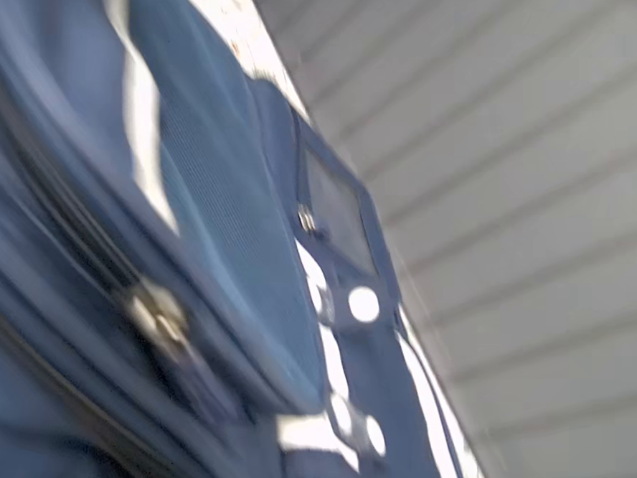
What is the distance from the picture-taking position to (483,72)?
530 mm

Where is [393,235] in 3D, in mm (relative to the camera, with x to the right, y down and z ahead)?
(76, -4, 579)

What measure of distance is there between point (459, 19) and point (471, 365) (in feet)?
1.075

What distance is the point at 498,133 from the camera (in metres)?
0.525

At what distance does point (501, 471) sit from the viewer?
527mm

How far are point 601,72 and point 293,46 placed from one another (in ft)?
1.077

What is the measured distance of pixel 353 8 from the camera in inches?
23.62

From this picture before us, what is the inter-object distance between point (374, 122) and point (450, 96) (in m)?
0.083

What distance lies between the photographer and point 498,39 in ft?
1.715

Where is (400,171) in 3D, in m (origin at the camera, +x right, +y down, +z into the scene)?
(0.083, -0.069, 0.573)

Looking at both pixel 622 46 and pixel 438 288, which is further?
pixel 438 288

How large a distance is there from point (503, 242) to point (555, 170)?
7.3 centimetres

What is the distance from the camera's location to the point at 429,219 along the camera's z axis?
55.8cm

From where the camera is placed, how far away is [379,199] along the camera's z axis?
1.927 ft

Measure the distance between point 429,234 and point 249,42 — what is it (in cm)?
28.1

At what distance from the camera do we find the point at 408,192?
56.9cm

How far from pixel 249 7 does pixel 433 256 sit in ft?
1.178

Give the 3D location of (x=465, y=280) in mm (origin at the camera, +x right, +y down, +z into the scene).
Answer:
(140, 40, 541)

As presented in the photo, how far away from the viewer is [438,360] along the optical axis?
0.556 meters
